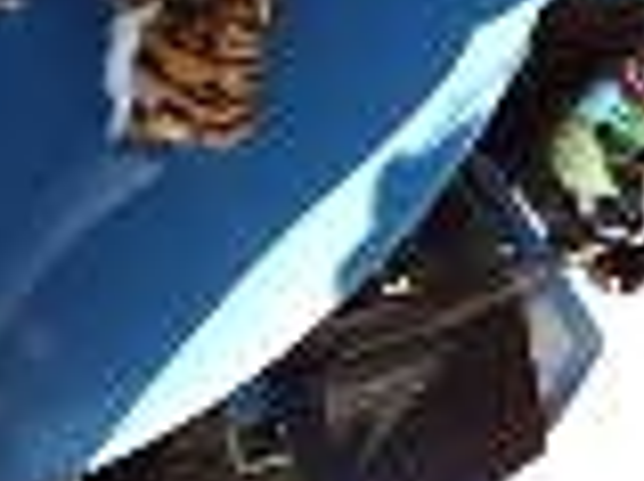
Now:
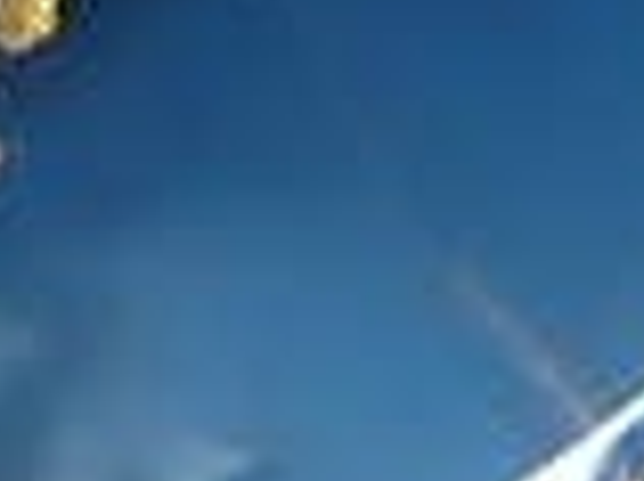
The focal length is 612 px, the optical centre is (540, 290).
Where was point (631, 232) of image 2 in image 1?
[352, 35]
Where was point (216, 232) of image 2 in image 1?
hidden
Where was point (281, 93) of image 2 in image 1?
out of view
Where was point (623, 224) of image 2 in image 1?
[345, 31]
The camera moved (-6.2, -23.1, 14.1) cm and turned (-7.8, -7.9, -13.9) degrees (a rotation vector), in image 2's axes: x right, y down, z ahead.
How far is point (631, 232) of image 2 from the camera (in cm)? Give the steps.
Same point in image 1: (352, 35)
Lens distortion: too large to triangulate
Depth by eye ~ 24.3 cm
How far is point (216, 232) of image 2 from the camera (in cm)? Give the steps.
Same point in image 1: hidden, so can't triangulate
Depth by eye ~ 17.8 cm
